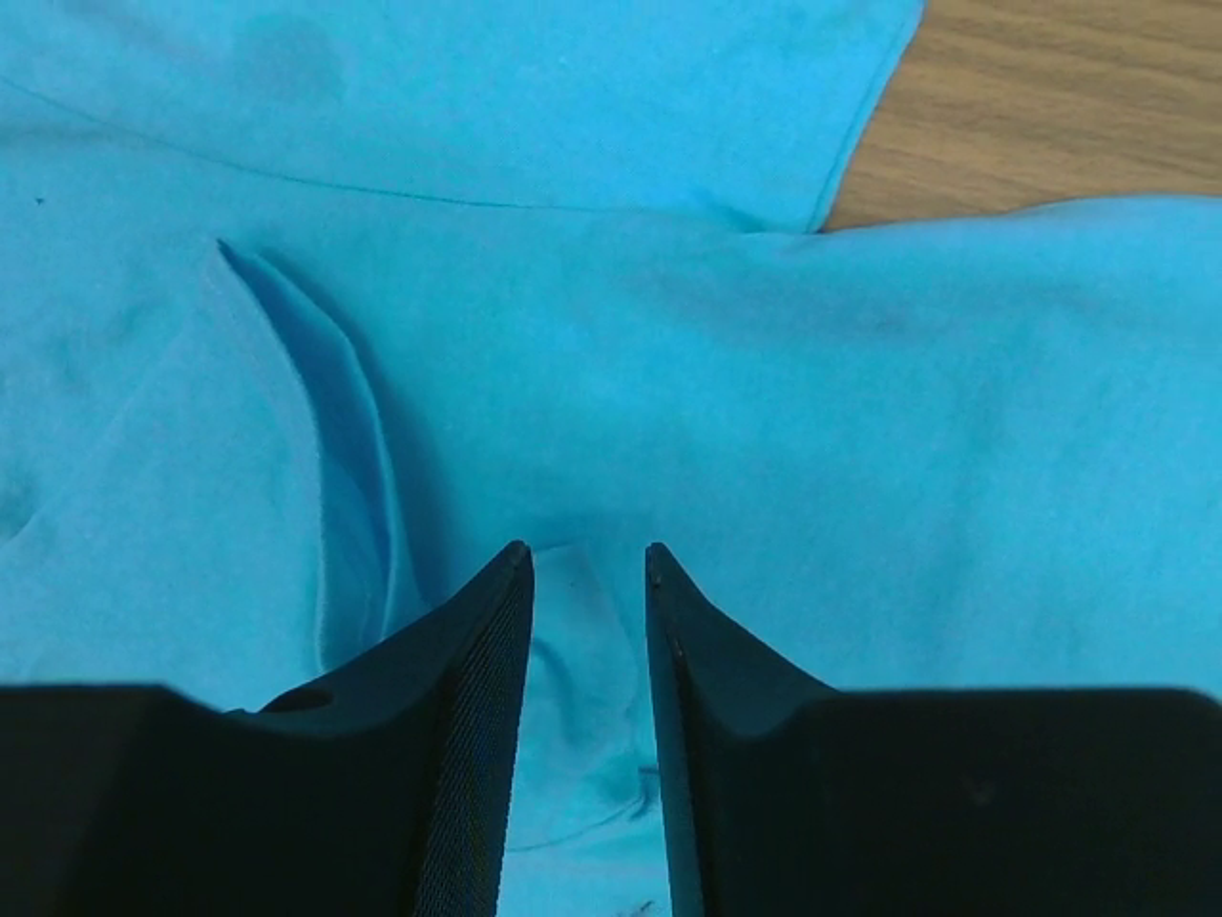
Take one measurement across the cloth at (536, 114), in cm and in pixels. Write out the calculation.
True size ≈ 18.1 cm
Edge pixels: (88, 114), (867, 114)
Apparent size = 867 - 88 = 779 px
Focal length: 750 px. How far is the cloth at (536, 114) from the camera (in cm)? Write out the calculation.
Distance from the camera = focal length × true size / apparent size = 750 × 18.1 / 779 = 17.4 cm
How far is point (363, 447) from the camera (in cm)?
18.2
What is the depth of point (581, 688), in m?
0.18
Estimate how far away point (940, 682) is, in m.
0.19
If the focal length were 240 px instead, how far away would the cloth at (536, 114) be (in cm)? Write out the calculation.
Distance from the camera = focal length × true size / apparent size = 240 × 18.1 / 779 = 5.6 cm
